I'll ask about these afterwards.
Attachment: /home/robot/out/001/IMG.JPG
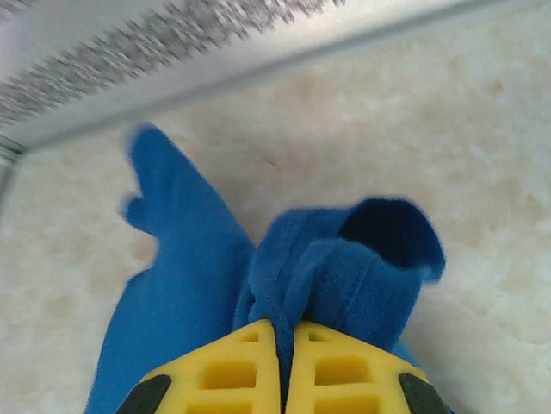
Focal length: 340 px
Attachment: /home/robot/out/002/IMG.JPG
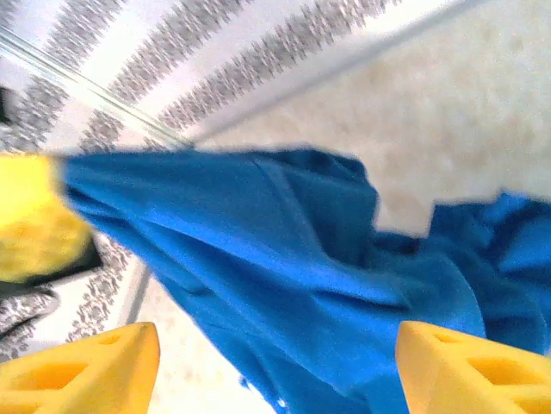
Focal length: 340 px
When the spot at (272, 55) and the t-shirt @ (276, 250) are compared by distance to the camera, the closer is the t-shirt @ (276, 250).
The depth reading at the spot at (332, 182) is 20 cm.
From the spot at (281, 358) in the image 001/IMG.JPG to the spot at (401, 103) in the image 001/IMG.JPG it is 31 cm.
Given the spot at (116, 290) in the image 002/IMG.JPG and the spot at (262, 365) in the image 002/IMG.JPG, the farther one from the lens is the spot at (116, 290) in the image 002/IMG.JPG.
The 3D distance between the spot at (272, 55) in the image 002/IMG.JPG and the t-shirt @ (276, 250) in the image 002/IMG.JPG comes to 57 cm.
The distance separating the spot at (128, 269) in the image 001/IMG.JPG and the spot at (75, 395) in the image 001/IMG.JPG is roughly 14 cm.
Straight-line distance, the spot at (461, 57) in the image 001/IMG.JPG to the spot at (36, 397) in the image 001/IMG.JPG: 58 cm.
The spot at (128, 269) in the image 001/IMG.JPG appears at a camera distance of 40 cm.
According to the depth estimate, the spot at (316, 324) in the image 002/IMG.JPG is 15 cm from the camera.
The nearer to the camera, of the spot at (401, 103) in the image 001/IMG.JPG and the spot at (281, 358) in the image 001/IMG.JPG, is the spot at (281, 358) in the image 001/IMG.JPG.
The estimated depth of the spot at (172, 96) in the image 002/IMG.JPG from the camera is 79 cm.
